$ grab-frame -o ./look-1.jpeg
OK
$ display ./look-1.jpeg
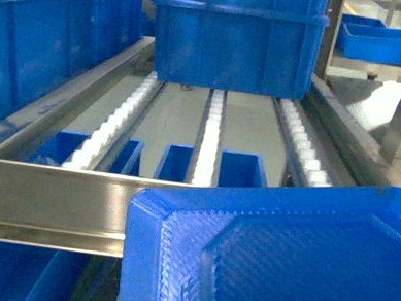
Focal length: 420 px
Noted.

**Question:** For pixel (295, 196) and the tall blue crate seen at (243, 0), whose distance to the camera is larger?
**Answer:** the tall blue crate seen at (243, 0)

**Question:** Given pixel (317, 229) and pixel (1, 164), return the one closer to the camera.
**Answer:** pixel (317, 229)

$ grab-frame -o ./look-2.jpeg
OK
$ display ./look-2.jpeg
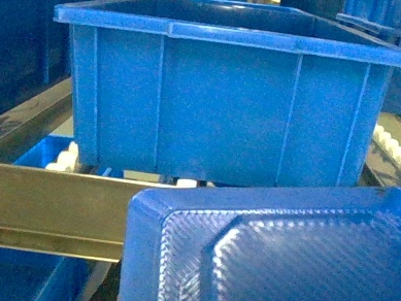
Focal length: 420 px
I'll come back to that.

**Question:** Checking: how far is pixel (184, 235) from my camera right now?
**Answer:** around 2.7 inches

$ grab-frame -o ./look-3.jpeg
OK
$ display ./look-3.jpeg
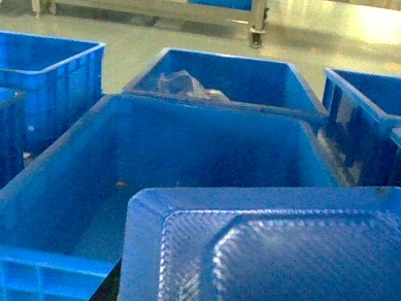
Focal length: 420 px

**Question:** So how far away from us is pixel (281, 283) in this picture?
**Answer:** around 2.4 inches

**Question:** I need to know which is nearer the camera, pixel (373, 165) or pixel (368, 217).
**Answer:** pixel (368, 217)

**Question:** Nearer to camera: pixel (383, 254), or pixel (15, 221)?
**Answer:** pixel (383, 254)

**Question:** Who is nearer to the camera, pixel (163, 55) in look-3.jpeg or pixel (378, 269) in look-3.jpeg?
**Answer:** pixel (378, 269) in look-3.jpeg

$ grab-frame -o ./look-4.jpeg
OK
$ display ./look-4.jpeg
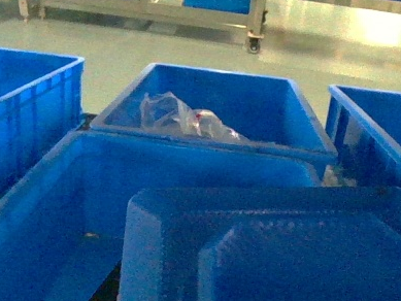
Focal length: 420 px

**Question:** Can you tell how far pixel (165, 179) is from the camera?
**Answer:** around 22.5 inches

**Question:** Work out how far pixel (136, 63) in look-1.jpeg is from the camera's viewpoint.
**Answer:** around 40.9 inches

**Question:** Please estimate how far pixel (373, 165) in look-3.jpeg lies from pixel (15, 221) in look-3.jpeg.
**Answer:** around 23.2 inches

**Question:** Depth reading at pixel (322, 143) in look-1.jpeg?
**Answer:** around 27.8 inches

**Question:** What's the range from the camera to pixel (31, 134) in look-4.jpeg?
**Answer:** around 30.6 inches

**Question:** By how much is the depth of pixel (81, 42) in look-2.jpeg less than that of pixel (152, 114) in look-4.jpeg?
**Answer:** 16.2 inches

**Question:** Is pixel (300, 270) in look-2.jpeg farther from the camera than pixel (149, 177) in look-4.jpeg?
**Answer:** no

